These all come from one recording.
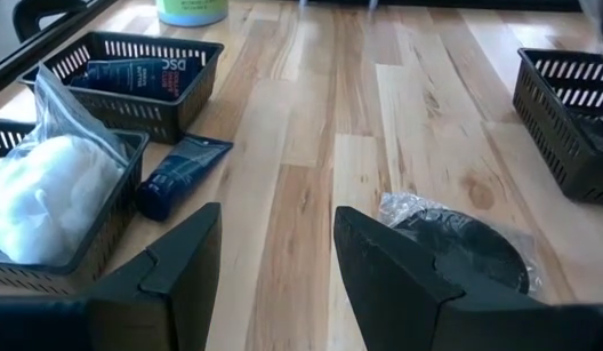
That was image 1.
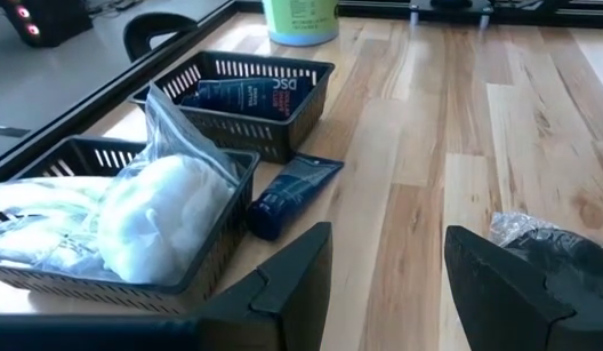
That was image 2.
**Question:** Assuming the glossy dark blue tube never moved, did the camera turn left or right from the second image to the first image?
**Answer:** Right.

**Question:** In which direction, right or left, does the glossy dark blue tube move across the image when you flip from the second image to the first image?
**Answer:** Left.

